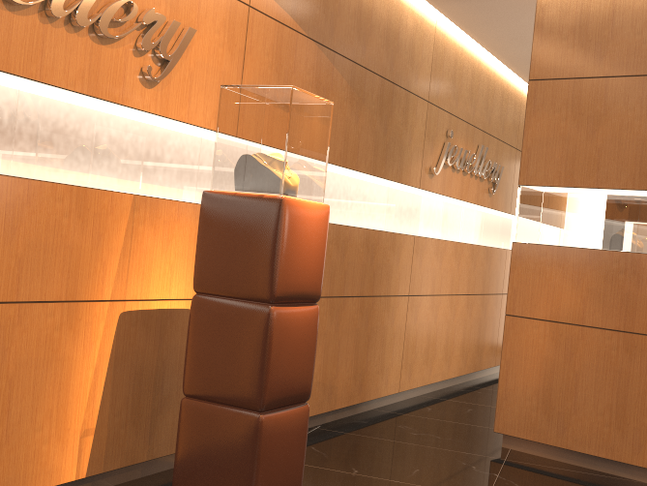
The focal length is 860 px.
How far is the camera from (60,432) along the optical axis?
12.7 ft

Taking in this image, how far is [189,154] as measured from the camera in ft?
14.8

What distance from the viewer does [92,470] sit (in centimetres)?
407

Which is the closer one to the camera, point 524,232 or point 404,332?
point 524,232

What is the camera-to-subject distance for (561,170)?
5.84 metres

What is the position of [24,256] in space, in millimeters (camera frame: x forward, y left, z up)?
(3596, 1244, -54)

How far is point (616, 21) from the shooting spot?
18.6ft

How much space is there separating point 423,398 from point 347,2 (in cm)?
366

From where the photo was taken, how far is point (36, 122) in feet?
11.8

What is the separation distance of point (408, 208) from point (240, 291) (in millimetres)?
3455

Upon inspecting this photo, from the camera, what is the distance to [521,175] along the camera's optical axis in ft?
19.8

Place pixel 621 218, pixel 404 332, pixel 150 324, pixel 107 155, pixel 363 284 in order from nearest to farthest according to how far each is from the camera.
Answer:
pixel 107 155 < pixel 150 324 < pixel 621 218 < pixel 363 284 < pixel 404 332

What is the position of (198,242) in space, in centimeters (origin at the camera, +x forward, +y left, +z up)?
(404, 58, 0)

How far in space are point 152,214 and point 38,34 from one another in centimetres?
107

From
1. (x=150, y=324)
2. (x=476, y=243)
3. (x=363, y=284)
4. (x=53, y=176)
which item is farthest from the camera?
(x=476, y=243)

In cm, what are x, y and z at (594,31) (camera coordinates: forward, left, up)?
(576, -183, 143)

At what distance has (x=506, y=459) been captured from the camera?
224 inches

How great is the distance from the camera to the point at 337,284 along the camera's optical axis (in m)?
6.11

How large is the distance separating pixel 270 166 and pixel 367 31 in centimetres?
262

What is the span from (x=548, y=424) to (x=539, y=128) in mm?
2037

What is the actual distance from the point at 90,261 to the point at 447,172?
4559 millimetres

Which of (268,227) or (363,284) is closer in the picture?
(268,227)
